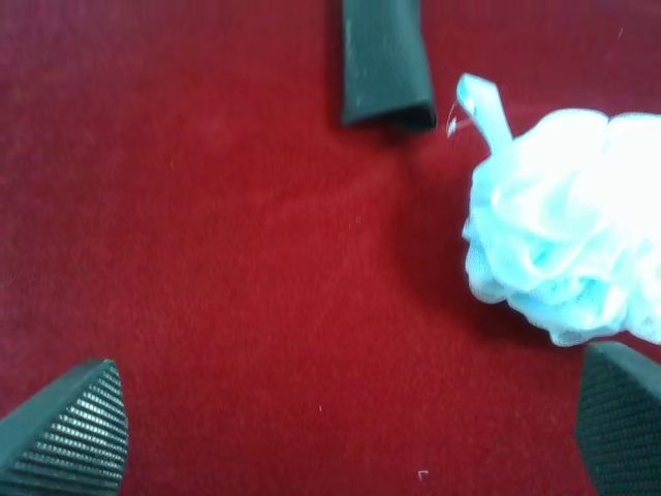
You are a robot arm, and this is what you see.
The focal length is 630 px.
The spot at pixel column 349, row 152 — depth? approx. 0.466 meters
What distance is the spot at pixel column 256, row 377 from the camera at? approx. 0.370 meters
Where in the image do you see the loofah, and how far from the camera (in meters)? column 563, row 233, 0.319 meters
